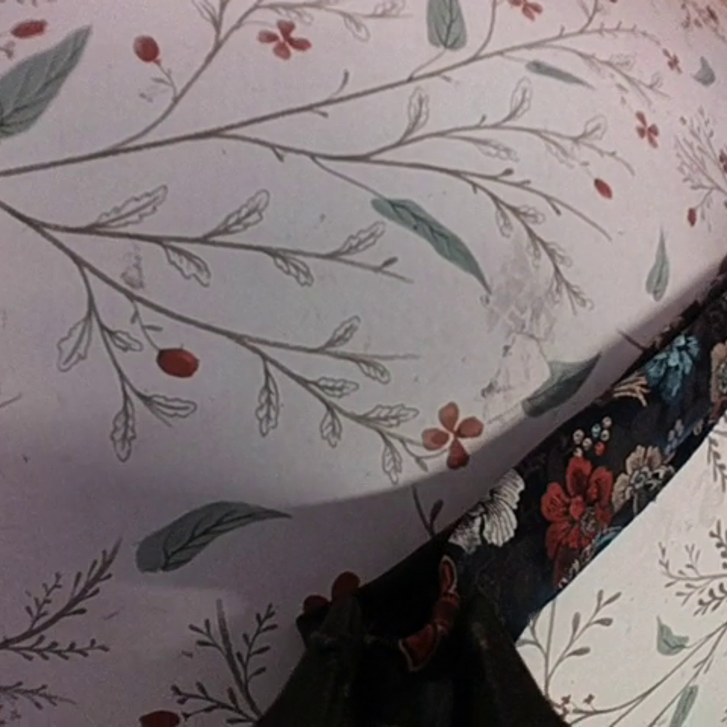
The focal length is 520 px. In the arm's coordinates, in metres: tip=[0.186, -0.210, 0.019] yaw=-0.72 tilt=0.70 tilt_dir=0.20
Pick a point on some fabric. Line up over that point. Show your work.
Fabric: pixel (521, 546)
Going straight down, the gripper lands at: (411, 617)
Offset right in the picture ≈ 0.026 m
Offset up in the picture ≈ 0.011 m
Picture right, in the arm's axes = (cos(yaw), sin(yaw)) = (cos(-0.72), sin(-0.72)) = (0.752, -0.659)
Picture up, in the arm's axes = (-sin(yaw), cos(yaw)) = (0.659, 0.752)
Move = offset right * picture right + offset up * picture up = 0.026 * (0.752, -0.659) + 0.011 * (0.659, 0.752) = (0.027, -0.009) m
Target = tip + move = (0.186, -0.210) + (0.027, -0.009) = (0.213, -0.219) m
Length of the move = sqrt(0.027^2 + (-0.009)^2) = 0.028 m
Lined up to begin with (within 0.02 m)? 0.028 >= 0.02, so no
